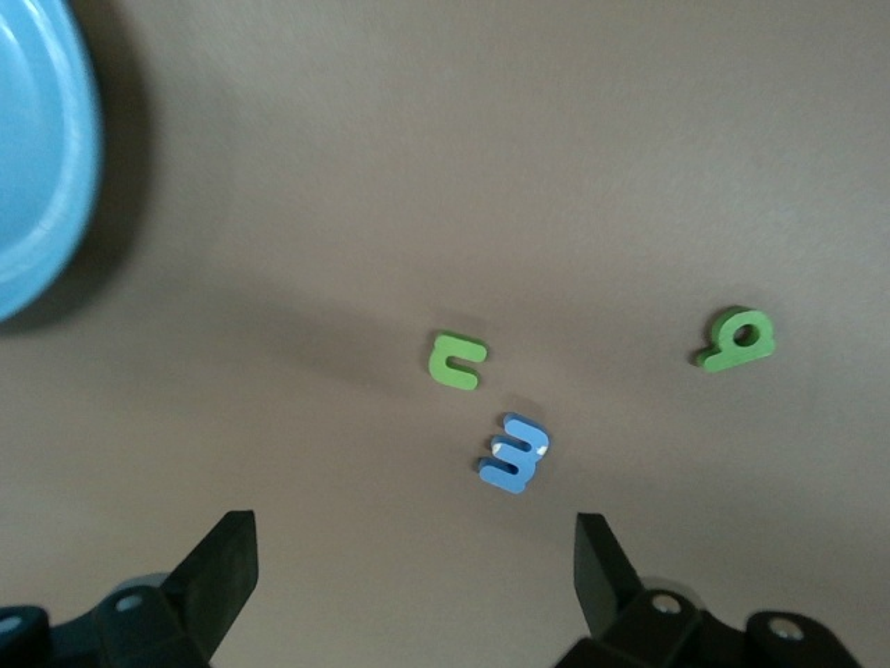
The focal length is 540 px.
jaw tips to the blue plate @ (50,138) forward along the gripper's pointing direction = 7.2 cm.
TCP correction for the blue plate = 15.7 cm to the left, 14.1 cm up.
